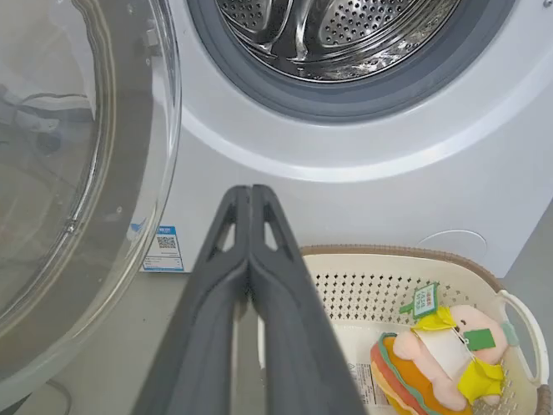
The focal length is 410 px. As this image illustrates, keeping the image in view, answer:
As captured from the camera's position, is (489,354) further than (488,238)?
No

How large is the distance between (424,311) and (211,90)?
1.252 feet

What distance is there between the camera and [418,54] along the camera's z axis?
0.48 meters

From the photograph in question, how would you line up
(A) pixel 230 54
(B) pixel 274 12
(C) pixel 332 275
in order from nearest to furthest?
(A) pixel 230 54
(C) pixel 332 275
(B) pixel 274 12

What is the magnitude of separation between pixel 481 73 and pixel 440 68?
0.161 feet

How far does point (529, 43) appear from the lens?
1.409 ft

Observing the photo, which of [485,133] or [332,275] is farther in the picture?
[332,275]

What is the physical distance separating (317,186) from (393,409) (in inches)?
11.70

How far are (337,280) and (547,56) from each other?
1.231 feet

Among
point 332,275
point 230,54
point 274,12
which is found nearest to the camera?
point 230,54

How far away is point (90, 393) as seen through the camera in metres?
0.58

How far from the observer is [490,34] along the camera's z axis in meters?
0.42

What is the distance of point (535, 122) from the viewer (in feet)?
1.56

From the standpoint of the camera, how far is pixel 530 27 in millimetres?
419

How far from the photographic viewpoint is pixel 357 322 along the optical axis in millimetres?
642

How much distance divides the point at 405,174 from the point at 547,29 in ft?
0.71

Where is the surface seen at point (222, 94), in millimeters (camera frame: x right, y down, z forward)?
(-66, -134, 476)

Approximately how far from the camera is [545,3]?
0.40 meters

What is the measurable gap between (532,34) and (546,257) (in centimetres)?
47.9

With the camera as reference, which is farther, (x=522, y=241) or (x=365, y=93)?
(x=522, y=241)

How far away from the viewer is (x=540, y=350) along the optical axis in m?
0.44

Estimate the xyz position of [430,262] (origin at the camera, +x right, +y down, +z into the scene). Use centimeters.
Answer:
(20.3, 7.2, 56.1)

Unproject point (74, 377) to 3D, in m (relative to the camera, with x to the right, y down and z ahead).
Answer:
(-0.290, 0.244, 0.591)
